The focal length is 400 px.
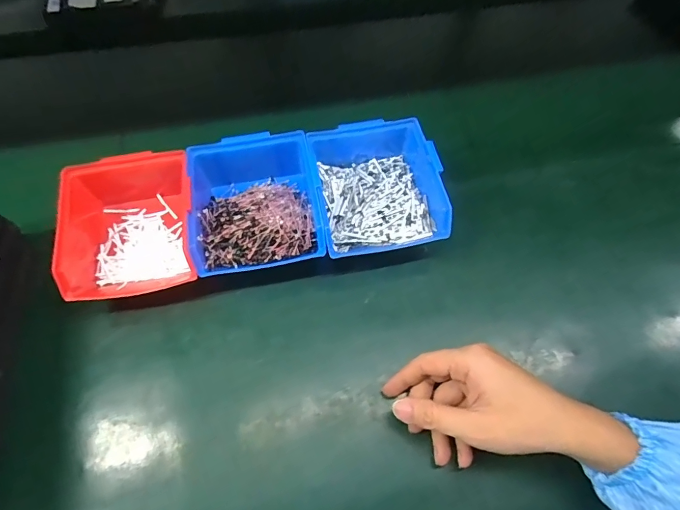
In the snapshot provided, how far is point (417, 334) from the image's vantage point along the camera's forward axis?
1.273 ft

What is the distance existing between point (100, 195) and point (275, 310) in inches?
8.90

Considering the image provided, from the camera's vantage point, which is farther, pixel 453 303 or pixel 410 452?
pixel 453 303

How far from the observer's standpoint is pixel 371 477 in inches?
13.37

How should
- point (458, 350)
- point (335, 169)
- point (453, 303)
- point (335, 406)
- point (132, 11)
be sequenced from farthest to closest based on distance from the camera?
point (132, 11) > point (335, 169) > point (453, 303) > point (335, 406) > point (458, 350)

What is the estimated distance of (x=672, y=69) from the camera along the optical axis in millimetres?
662

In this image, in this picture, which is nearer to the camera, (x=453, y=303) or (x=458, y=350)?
(x=458, y=350)

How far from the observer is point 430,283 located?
41.8 centimetres

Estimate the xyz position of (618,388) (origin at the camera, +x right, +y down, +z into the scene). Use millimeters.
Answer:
(255, 122, 369)

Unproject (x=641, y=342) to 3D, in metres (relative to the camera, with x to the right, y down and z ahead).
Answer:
(0.293, 0.085, 0.392)

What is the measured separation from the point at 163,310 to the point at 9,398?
5.59 inches

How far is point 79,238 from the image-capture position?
42.0 centimetres

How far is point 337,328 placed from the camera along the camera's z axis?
387mm

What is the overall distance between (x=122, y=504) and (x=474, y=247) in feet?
1.310

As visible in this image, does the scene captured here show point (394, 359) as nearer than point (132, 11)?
Yes

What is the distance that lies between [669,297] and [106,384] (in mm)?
571

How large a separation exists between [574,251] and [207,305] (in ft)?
1.307

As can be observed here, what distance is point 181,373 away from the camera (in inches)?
14.65

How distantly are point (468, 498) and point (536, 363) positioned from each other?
13.6 centimetres

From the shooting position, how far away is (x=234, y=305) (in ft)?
1.307

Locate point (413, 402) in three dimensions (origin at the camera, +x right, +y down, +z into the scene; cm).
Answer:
(5.9, 11.8, 32.3)

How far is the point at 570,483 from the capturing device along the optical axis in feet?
1.063

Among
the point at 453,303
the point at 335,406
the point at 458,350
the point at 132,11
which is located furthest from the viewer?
the point at 132,11
